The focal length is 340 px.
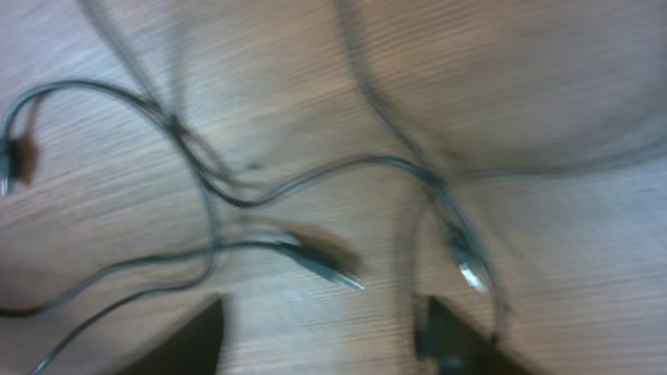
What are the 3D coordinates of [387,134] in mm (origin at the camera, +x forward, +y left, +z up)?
(158, -27, 24)

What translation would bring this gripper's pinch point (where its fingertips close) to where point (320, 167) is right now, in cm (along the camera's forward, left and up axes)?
(7.4, 0.5, 4.4)

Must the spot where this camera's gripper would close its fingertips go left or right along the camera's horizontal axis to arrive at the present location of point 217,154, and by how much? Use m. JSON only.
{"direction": "left", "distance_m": 0.058}

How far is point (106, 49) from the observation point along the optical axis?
16.1cm

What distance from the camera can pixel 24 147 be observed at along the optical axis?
0.624ft

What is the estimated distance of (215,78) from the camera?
15.9 centimetres

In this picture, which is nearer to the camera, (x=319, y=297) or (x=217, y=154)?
(x=217, y=154)

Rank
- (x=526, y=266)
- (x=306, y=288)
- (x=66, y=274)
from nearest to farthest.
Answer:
(x=526, y=266) → (x=306, y=288) → (x=66, y=274)

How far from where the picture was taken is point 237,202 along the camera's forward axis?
184 mm

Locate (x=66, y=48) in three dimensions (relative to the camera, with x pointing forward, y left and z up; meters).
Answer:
(0.164, 0.129, 0.068)

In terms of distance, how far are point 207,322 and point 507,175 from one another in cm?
14.1

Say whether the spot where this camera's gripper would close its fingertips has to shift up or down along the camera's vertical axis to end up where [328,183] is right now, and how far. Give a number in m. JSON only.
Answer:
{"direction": "up", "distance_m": 0.036}

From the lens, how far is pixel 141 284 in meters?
0.22

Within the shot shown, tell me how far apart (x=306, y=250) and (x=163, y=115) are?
0.338 feet

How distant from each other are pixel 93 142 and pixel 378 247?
0.17 metres

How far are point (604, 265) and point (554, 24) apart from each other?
4.71 inches

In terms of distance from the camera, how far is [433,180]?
16.3 cm

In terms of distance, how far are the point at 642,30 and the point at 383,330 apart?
18.7 centimetres

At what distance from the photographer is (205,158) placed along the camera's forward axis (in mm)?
176

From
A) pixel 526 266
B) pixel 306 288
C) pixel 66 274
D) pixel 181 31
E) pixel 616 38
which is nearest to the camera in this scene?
pixel 616 38

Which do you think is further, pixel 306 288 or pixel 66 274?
pixel 66 274

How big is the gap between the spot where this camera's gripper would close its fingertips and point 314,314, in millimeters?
121

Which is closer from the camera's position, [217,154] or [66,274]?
[217,154]

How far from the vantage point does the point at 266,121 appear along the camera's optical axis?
164mm

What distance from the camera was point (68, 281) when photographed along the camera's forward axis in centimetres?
22.8

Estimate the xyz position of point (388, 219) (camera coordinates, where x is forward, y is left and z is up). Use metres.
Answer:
(0.175, -0.030, -0.017)

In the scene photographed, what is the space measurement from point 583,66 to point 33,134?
0.893ft
